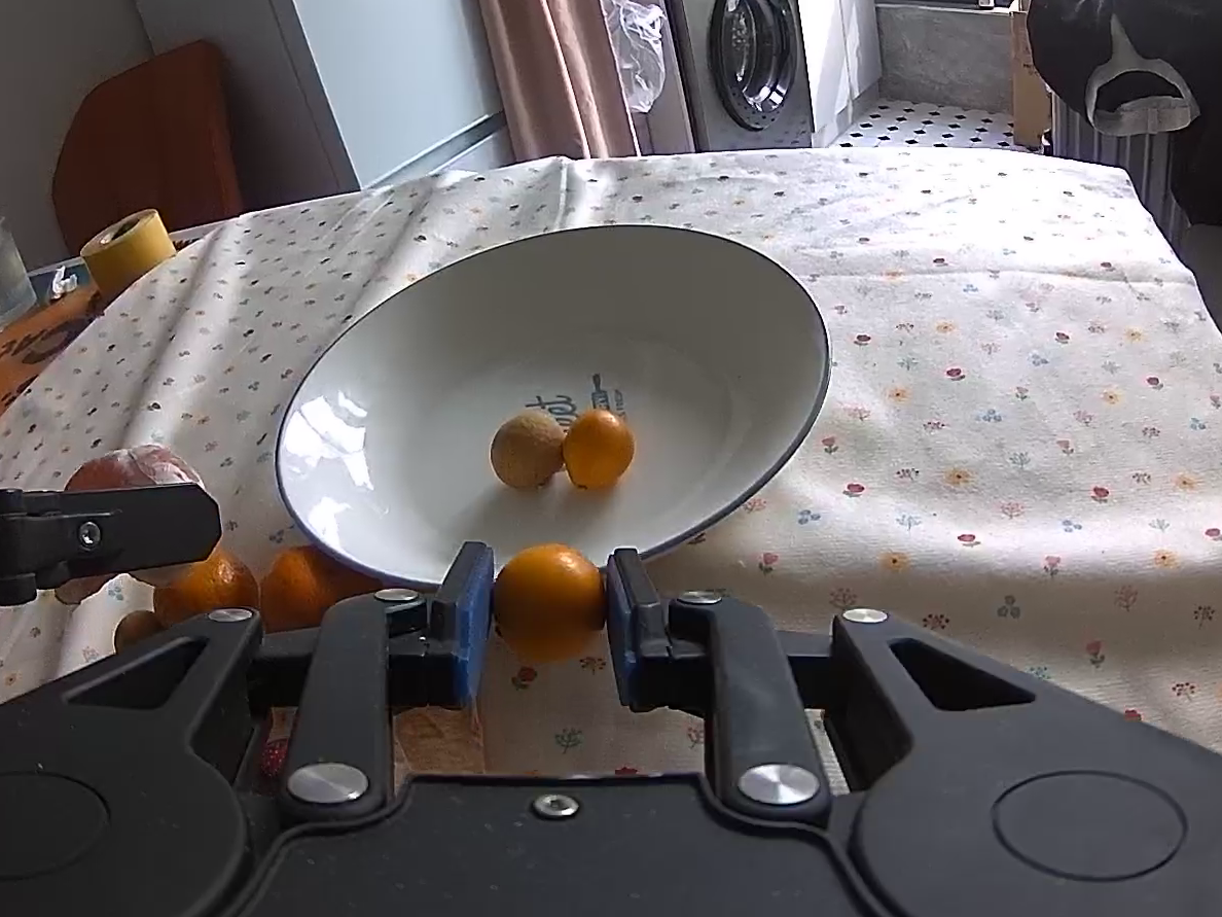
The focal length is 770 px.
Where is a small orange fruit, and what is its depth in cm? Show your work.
Position in the image: (598, 449)
Edges: (598, 410), (598, 488)
Apparent span = 488 − 410 = 78 px
True span ≈ 2.7 cm
Distance from the camera = focal length × true span ÷ apparent span = 770 × 2.7 ÷ 78 = 26.7 cm
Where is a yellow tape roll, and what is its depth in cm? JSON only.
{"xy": [135, 245], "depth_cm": 57.4}
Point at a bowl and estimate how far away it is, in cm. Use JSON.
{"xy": [689, 333], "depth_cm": 31.6}
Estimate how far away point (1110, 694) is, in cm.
15.8
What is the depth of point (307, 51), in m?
0.984
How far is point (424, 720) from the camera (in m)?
0.197
